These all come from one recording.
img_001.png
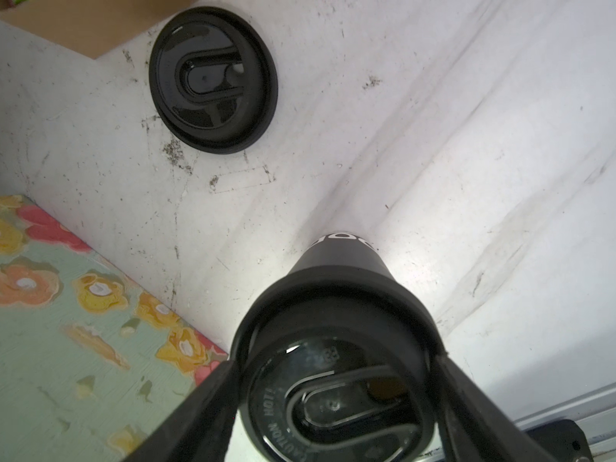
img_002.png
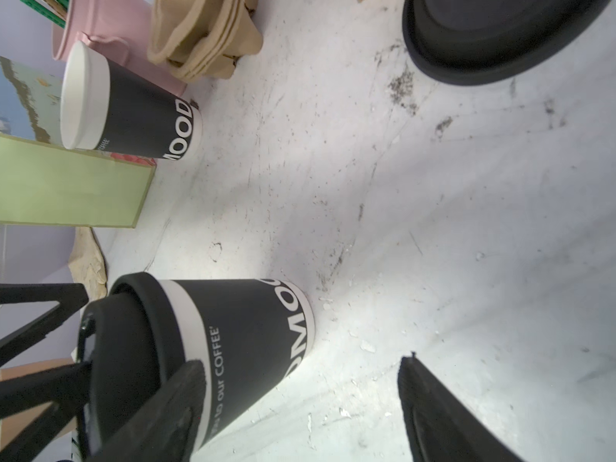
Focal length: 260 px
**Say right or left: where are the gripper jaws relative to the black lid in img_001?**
right

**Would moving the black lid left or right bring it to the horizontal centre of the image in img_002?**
left

